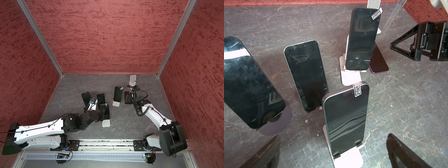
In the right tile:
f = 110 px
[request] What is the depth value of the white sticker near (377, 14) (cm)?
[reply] 24.8
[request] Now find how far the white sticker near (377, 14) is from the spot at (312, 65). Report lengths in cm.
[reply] 19.2
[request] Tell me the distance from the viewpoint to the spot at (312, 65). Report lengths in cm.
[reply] 22.7
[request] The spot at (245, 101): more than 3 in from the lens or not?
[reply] yes
